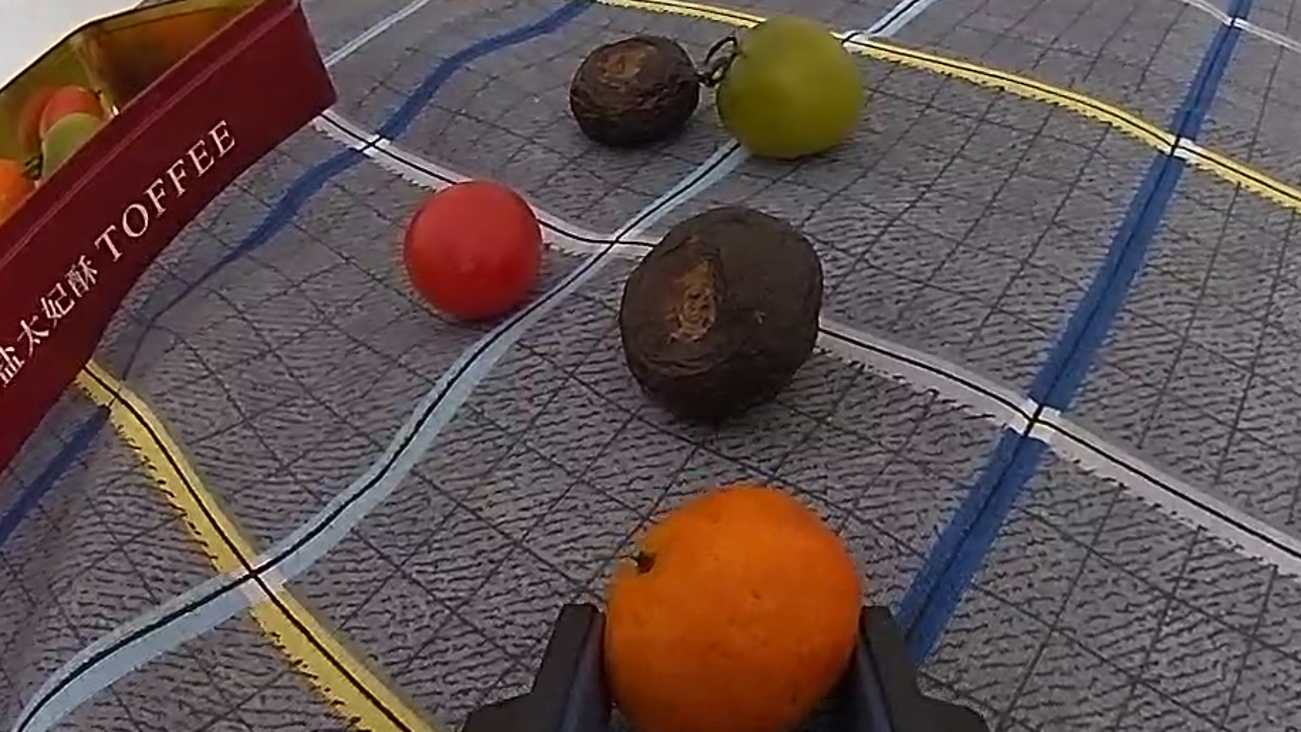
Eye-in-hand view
In terms of distance from the viewer, the red tomato at (x=473, y=249) is, compared with the orange at (x=733, y=619), farther.
Left/right direction to push the checked cloth at (x=1230, y=370) to the green tomato at (x=790, y=88): left.
Carrying the orange at (x=733, y=619) to the checked cloth at (x=1230, y=370) means a horizontal move to the right in the frame.
toward the orange at (x=733, y=619), the camera-relative depth direction for the dark fruit at (x=722, y=313): closer
Moving the red tomato at (x=473, y=249) over to the dark fruit at (x=722, y=313) requires a horizontal shift in the frame to the right.
